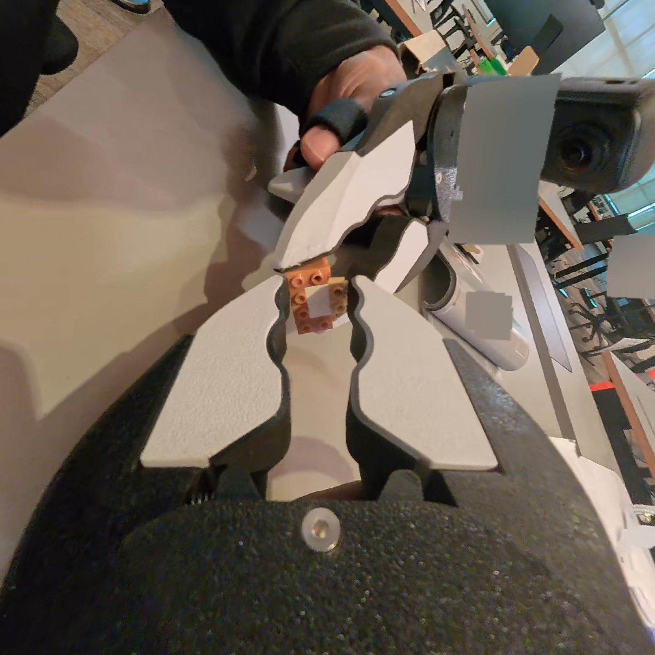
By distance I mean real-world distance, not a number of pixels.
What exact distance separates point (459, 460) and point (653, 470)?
1.741 metres

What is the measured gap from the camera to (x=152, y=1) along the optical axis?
1.408 metres

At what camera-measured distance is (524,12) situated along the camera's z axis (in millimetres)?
4341

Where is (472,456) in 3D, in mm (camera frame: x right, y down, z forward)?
(28, 25, 67)

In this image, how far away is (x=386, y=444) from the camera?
7.0 centimetres

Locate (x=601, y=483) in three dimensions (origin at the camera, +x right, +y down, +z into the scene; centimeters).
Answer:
(34.5, 19.4, 43.9)

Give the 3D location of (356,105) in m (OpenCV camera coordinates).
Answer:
(0.014, -0.107, 0.150)

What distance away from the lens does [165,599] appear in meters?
0.045

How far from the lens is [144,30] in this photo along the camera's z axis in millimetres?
209

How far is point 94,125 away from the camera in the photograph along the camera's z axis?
0.165 metres

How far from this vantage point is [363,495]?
181mm

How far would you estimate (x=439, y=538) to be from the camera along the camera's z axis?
0.170ft

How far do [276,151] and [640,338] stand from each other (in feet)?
15.263

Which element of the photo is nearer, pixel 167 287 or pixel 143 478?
pixel 143 478

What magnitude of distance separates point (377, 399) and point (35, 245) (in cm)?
15.4

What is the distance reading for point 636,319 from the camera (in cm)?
361.3

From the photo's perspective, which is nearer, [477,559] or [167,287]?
[477,559]

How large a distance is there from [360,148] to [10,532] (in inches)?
7.02
